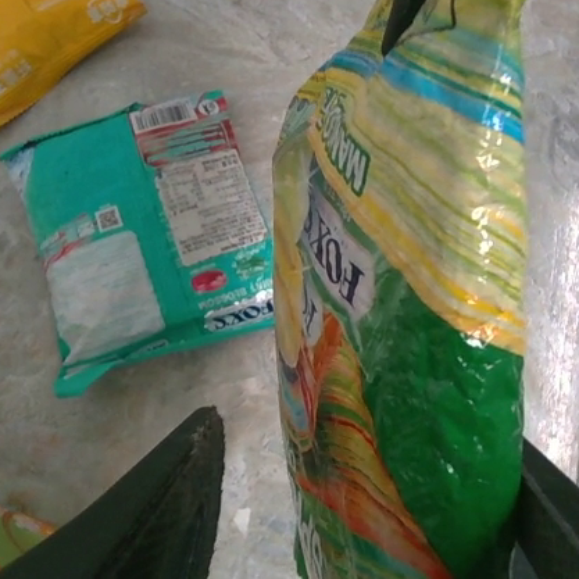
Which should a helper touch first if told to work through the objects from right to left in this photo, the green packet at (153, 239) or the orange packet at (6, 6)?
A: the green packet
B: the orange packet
A: the green packet

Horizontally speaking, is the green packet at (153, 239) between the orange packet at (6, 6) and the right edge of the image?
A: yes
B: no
A: yes

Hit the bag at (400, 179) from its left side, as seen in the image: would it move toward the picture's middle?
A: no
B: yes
A: no

